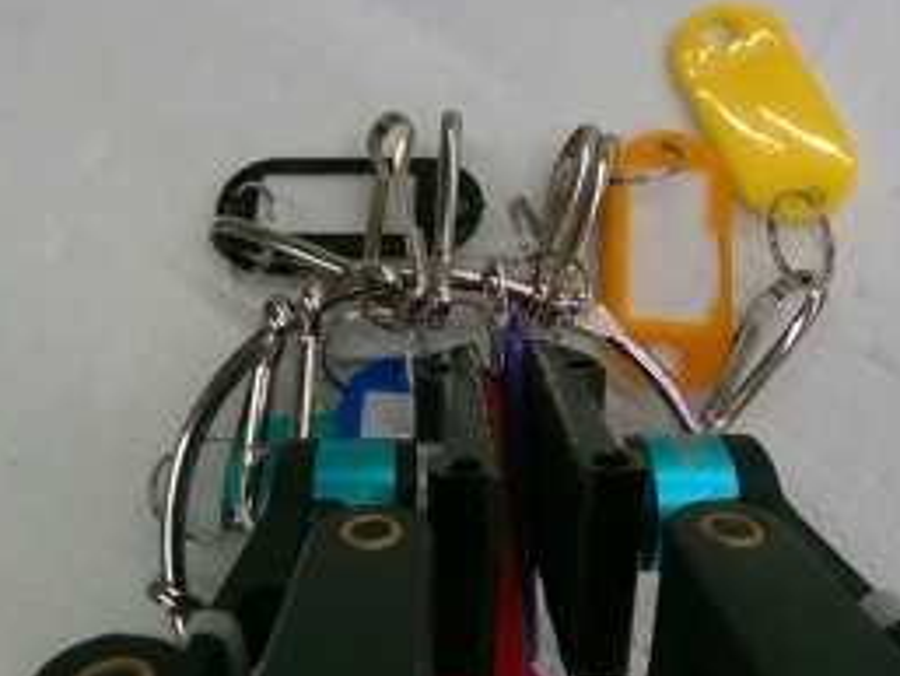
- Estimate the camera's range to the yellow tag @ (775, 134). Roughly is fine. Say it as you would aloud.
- Fourteen centimetres
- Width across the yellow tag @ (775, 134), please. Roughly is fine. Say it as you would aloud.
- Two centimetres
